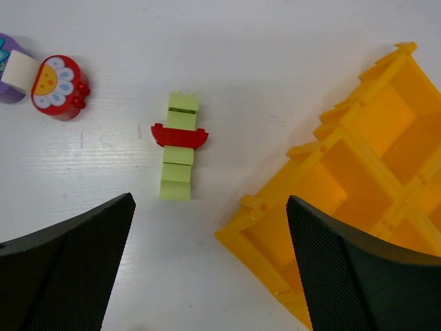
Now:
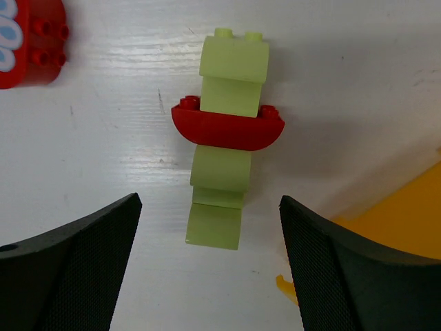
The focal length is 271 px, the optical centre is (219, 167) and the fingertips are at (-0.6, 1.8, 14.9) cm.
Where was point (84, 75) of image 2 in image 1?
[93, 115]
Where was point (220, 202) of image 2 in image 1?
[178, 178]
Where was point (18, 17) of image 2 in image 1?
[73, 80]
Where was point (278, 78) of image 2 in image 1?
[203, 119]
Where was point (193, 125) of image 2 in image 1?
[163, 135]
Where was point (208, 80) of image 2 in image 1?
[170, 112]
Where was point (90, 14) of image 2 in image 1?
[102, 84]
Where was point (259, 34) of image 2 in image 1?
[193, 93]
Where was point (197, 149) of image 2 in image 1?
[164, 148]
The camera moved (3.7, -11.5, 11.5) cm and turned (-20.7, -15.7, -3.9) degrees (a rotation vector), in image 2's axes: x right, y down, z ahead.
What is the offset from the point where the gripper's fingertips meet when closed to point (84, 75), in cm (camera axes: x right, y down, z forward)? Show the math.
In image 1: (93, 115)
Lens distortion: small
Corrected for the turn = (93, 115) rotated by (20.7, 15.7, 3.9) degrees = (171, 3)
Disparity in x = 171 - 84 = 87 px
Pixels from centre = 171 - 219 = -48 px
Depth = (focal length * move right - pixels from centre * move ahead) / disparity = (271 * 3.7 - (-48) * 11.5) / 87 = (1002.7 - (-552)) / 87 = 1554.7 / 87 = 17.9 cm
Right of the camera = (x - centre x) * depth / focal length = (84 - 219) * 17.9 / 271 = -8.9 cm
Down from the camera = (y - centre y) * depth / focal length = (75 - 167) * 17.9 / 271 = -6.1 cm
Offset = (right, down, depth) - fingertips = (-8.9, -6.1, 17.9) - (-0.6, 1.8, 14.9) = (-8.3, -7.9, 3.0) cm
Between the fingers? no
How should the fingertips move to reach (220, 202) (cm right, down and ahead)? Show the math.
In image 1: (178, 178)
Lens distortion: small
Corrected for the turn = (178, 178) rotated by (20.7, 15.7, 3.9) degrees = (256, 76)
Disparity in y = 76 - 202 = -126 px
Pixels from centre = 76 - 167 = -91 px
Depth = (focal length * move down - pixels from centre * move ahead) / disparity = (271 * (-11.5) - (-91) * 11.5) / (-126) = (-3116.5 - (-1046.5)) / (-126) = -2070 / (-126) = 16.4 cm
Right of the camera = (x - centre x) * depth / focal length = (220 - 219) * 16.4 / 271 = 0.1 cm
Down from the camera = (y - centre y) * depth / focal length = (202 - 167) * 16.4 / 271 = 2.1 cm
Offset = (right, down, depth) - fingertips = (0.1, 2.1, 16.4) - (-0.6, 1.8, 14.9) = (0.7, 0.3, 1.5) cm
Between the fingers? maybe
